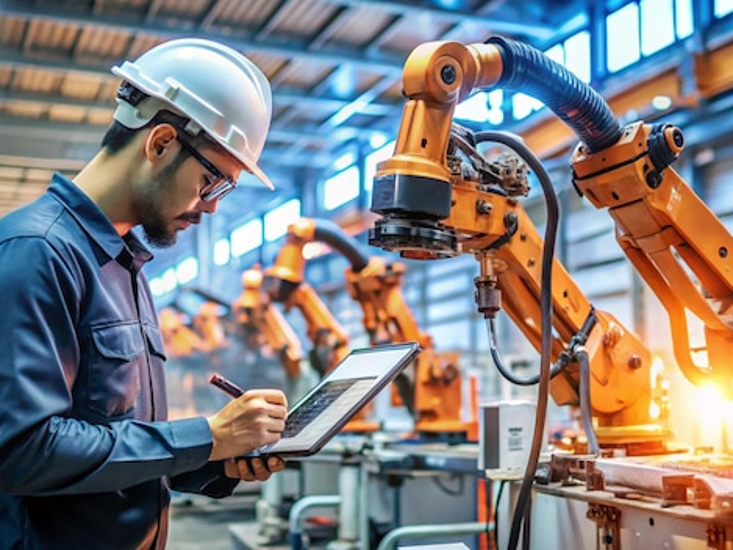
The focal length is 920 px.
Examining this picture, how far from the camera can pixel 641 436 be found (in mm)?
3362

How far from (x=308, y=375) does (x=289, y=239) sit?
210 cm

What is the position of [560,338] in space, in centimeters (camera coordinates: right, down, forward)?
(72, 24, 341)

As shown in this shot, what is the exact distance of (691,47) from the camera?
6700 mm

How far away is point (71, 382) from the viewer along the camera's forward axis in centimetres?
177

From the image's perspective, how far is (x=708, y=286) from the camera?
2.86 m

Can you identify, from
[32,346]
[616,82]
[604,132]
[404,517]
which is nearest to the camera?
[32,346]

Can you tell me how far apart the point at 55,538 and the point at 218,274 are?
14984mm

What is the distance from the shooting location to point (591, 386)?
10.8 feet

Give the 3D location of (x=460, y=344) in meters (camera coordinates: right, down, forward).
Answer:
(1.09, 0.80, 10.61)

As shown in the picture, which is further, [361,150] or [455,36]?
[361,150]

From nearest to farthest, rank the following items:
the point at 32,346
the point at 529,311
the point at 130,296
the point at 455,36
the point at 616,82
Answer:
the point at 32,346
the point at 130,296
the point at 529,311
the point at 616,82
the point at 455,36

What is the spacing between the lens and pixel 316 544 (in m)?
6.94

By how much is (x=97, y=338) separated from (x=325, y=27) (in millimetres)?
7518

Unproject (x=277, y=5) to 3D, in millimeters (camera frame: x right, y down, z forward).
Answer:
(-821, -2490, 8548)

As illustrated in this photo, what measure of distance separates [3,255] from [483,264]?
5.55 feet

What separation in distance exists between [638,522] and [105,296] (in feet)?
5.01

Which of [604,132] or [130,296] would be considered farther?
[604,132]

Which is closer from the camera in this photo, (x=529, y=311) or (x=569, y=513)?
(x=569, y=513)

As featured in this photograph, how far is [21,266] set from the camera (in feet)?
5.61

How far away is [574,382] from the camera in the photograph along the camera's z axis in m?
3.48

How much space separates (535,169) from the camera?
7.54 feet

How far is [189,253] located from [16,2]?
10.3m
